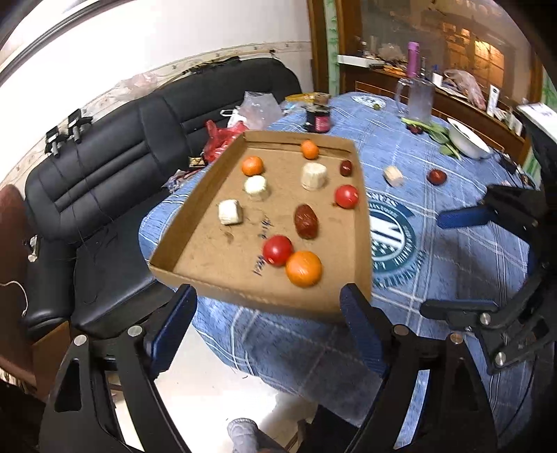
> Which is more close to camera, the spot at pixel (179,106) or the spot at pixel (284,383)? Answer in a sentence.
The spot at pixel (284,383) is the nearer one.
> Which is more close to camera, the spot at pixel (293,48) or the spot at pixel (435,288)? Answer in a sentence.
The spot at pixel (435,288) is the nearer one.
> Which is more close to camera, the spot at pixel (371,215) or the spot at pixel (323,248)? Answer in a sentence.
The spot at pixel (323,248) is the nearer one.
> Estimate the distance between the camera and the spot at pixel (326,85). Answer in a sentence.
It's roughly 136.7 cm from the lens.
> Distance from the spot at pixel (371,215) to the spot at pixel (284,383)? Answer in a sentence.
The distance is about 22.7 cm.
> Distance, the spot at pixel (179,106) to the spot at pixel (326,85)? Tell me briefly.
About 113.7 cm, straight-line.
